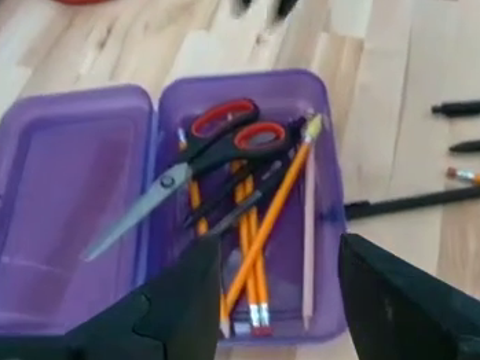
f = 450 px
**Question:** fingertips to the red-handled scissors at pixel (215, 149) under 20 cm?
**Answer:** No.

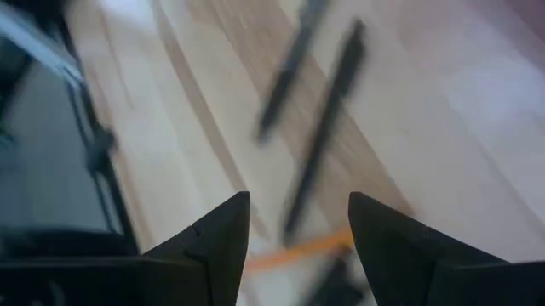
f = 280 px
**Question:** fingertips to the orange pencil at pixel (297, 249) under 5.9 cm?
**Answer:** No.

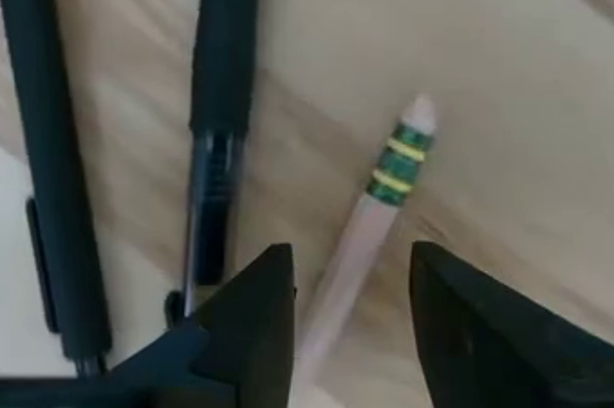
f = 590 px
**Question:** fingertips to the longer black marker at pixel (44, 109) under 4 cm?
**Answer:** No.

